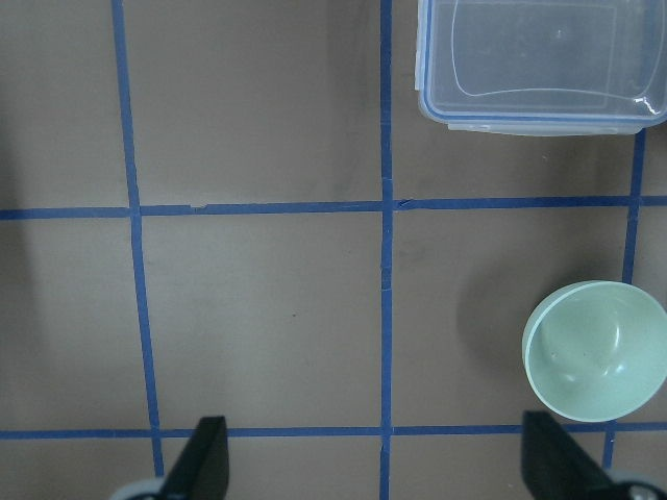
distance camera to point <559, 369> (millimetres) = 488
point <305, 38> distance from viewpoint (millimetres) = 441
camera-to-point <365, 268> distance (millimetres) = 480
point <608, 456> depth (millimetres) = 516
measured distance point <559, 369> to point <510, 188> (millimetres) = 192
